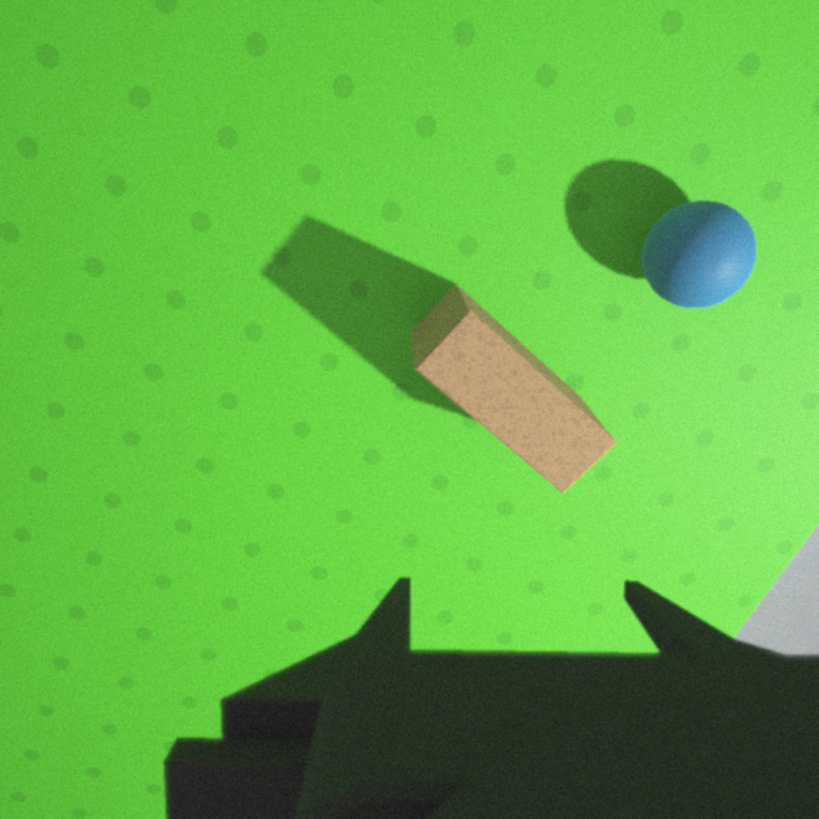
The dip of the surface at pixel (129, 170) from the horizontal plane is 0°.
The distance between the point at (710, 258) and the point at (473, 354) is 0.097m.
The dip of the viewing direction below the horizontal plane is 69°.
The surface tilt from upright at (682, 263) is 52°.
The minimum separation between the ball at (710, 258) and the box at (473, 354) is 0.054m.
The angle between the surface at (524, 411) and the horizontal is 0°.
